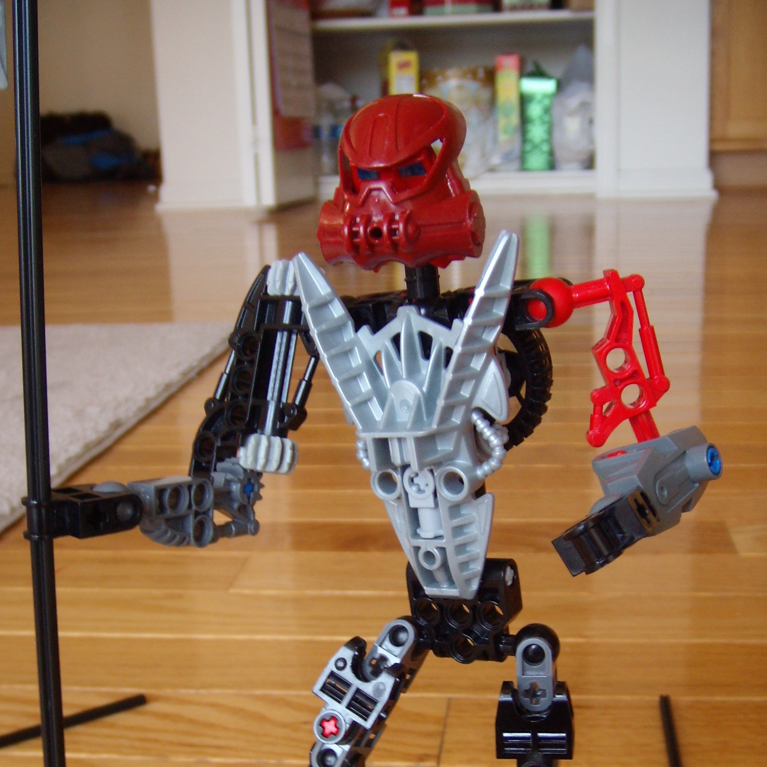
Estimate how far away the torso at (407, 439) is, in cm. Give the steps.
Endpoints: (299, 254), (471, 598)
True size ≈ 8.2 cm
Size in the image = √((471 − 299)² + (598 − 254)²) = 385 px
Focal length ≈ 1240 px
Distance = focal length × true size ÷ size in the image = 1240 × 8.2 ÷ 385 = 26.4 cm
